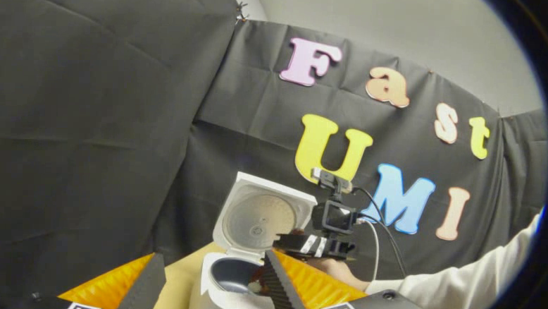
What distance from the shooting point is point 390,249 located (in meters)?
0.971

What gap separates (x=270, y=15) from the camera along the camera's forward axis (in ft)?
9.851

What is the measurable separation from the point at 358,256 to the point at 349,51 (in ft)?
4.228

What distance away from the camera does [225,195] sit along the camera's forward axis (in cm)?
105.9

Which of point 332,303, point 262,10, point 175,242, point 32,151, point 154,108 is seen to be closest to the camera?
point 332,303

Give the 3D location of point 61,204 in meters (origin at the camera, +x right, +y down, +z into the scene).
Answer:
(-0.666, 0.188, 0.463)

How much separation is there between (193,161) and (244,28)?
107.8 centimetres

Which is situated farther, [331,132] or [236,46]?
[236,46]

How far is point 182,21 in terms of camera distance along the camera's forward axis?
30.91 inches

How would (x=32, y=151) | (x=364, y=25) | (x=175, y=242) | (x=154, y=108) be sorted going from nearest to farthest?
(x=32, y=151)
(x=154, y=108)
(x=175, y=242)
(x=364, y=25)

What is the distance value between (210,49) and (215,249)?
1.163 metres

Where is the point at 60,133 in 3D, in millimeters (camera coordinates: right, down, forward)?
(-600, -78, 425)

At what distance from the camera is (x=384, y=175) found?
1.042m

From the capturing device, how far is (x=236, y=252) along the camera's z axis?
24.21 inches

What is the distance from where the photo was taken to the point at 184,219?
1054 millimetres

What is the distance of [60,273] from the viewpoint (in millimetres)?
446

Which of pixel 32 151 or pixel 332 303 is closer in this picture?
pixel 332 303

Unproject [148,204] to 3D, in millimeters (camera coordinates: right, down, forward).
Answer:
(-594, 276, 934)

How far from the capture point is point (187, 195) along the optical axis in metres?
1.075

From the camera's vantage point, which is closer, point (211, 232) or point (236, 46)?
point (211, 232)

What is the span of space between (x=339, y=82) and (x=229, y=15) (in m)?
0.822

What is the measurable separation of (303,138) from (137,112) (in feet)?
2.489

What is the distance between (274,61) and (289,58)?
9.2 cm
